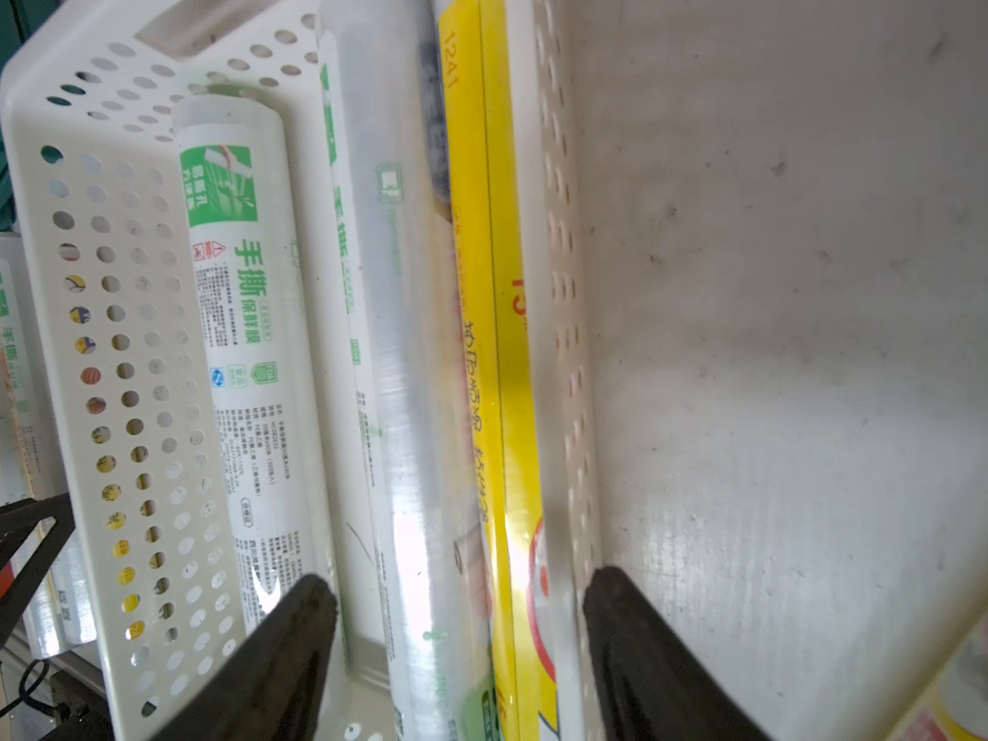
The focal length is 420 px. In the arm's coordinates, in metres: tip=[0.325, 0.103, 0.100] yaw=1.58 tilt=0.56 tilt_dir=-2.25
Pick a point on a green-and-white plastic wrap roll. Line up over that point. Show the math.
Green-and-white plastic wrap roll: at (230, 137)
Spot straight below the gripper: (514, 510)
Offset right in the picture: about -0.134 m
Offset up in the picture: about 0.132 m
Picture right, in the arm's axes = (cos(yaw), sin(yaw)) = (cos(1.58), sin(1.58)) = (-0.009, 1.000)
Picture up, in the arm's axes = (-sin(yaw), cos(yaw)) = (-1.000, -0.009)
Move = offset right * picture right + offset up * picture up = -0.134 * (-0.009, 1.000) + 0.132 * (-1.000, -0.009) = (-0.131, -0.135) m
New position = tip + move = (0.325, 0.103) + (-0.131, -0.135) = (0.194, -0.032) m
Length of the move = sqrt((-0.131)^2 + (-0.135)^2) = 0.188 m
Lined up already (within 0.02 m)? 0.188 >= 0.02, so no
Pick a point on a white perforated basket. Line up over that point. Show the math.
White perforated basket: at (99, 75)
Spot straight below the gripper: (514, 510)
Offset right in the picture: about -0.191 m
Offset up in the picture: about 0.158 m
Picture right, in the arm's axes = (cos(yaw), sin(yaw)) = (cos(1.58), sin(1.58)) = (-0.009, 1.000)
Picture up, in the arm's axes = (-sin(yaw), cos(yaw)) = (-1.000, -0.009)
Move = offset right * picture right + offset up * picture up = -0.191 * (-0.009, 1.000) + 0.158 * (-1.000, -0.009) = (-0.156, -0.192) m
New position = tip + move = (0.325, 0.103) + (-0.156, -0.192) = (0.169, -0.089) m
Length of the move = sqrt((-0.156)^2 + (-0.192)^2) = 0.247 m
Lined up already (within 0.02 m)? 0.247 >= 0.02, so no
